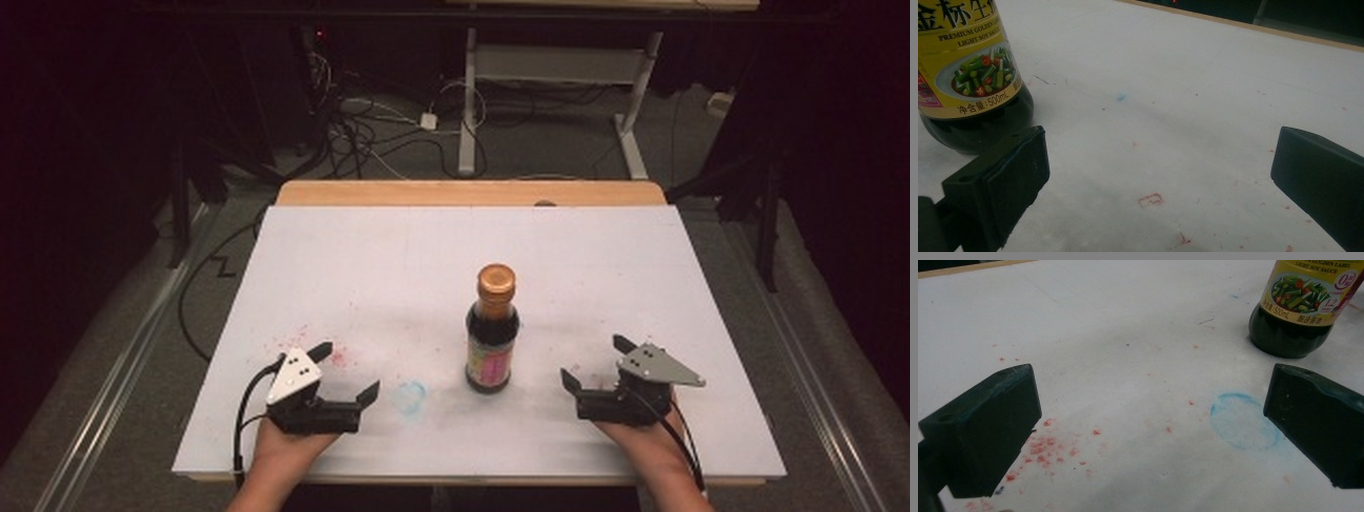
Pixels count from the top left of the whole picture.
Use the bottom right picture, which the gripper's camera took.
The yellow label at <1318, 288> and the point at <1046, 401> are 277 mm apart.
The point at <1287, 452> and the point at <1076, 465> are 173 mm apart.
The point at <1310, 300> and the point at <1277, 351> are 64 mm apart.
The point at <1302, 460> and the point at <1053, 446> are 202 mm apart.
